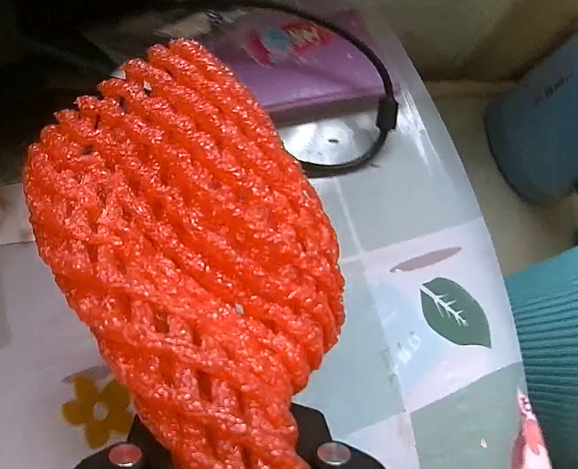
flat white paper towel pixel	no flat white paper towel in view
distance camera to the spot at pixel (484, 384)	252 mm
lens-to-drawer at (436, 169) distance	can't see any drawer
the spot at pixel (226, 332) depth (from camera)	81 mm
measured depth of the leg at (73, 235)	no leg visible
